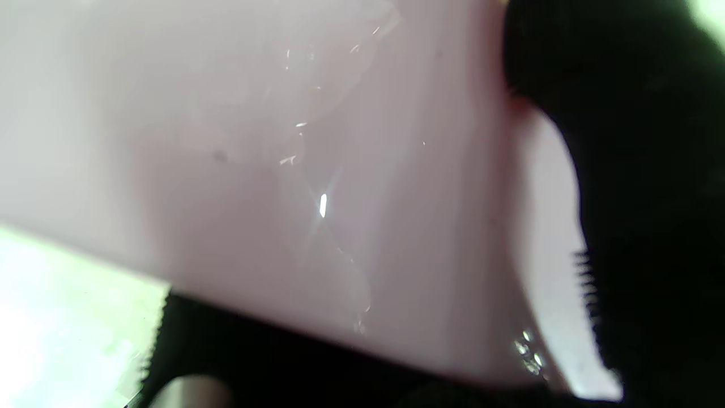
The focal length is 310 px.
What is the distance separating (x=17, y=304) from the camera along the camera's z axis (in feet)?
0.659

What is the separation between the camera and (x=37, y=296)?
0.212 m

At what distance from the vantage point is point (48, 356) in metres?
0.261

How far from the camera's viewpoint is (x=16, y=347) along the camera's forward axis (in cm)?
22.4
